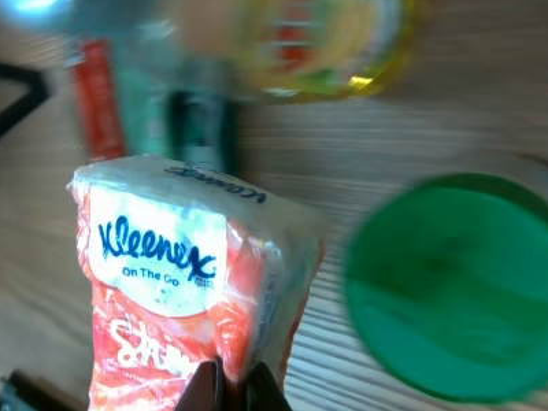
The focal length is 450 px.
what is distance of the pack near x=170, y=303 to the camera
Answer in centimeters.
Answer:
9.4 centimeters
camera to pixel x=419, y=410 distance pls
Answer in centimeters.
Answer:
23.3 centimeters
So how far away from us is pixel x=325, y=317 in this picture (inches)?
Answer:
9.9 inches
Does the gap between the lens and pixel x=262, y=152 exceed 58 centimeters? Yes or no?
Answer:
no
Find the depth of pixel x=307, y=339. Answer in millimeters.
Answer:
263 millimeters
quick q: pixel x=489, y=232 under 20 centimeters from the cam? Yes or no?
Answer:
yes
